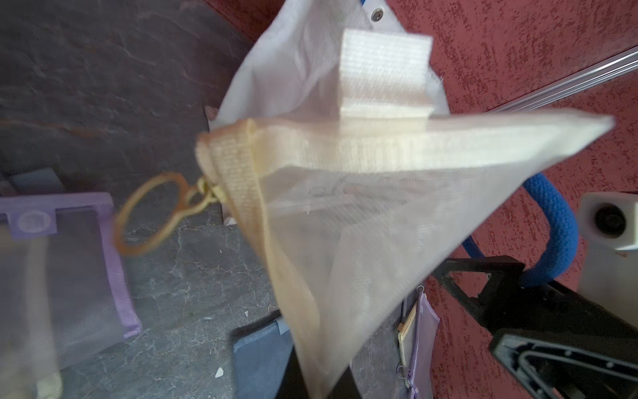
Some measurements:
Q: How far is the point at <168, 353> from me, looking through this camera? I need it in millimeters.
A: 216mm
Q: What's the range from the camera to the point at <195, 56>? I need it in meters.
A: 0.314m
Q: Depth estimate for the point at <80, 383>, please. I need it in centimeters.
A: 17.4cm
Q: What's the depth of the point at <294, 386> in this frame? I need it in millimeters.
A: 60mm
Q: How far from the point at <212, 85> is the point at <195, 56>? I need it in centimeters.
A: 4.1cm
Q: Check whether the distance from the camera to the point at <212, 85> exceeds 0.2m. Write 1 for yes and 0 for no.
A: 1
